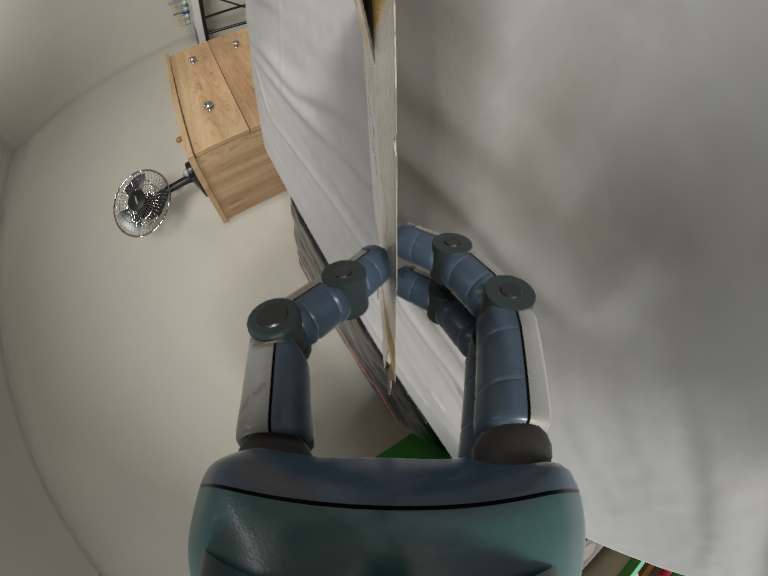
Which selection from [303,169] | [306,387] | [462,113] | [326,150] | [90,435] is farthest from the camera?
[90,435]

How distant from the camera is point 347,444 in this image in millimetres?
1010

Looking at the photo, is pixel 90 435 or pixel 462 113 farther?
pixel 90 435

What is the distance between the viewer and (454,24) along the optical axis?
3.51 inches

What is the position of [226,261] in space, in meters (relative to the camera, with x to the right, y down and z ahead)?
(-0.646, -0.109, 1.087)

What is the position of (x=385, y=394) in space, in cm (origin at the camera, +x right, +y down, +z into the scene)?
(0.4, 31.3, 82.8)

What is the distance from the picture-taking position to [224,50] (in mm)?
839

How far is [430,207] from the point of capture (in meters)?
0.184

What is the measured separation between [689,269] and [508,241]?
0.287 ft

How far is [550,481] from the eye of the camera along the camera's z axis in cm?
3.3

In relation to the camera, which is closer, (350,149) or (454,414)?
(350,149)

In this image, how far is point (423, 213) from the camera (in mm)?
195

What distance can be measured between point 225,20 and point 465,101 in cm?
287.5

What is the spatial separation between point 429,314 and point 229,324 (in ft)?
3.656

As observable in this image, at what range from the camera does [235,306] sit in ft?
3.454

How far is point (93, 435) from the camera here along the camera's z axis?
0.736 metres

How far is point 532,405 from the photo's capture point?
4.8 centimetres

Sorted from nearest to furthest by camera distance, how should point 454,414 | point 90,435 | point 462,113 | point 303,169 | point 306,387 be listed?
1. point 306,387
2. point 462,113
3. point 454,414
4. point 303,169
5. point 90,435

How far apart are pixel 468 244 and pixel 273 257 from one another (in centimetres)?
115.0

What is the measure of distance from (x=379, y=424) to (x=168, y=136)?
1795mm

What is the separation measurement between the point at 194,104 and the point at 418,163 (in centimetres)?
106.4

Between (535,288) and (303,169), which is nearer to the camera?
(535,288)

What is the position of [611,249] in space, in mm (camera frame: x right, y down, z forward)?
(87, -15, 89)
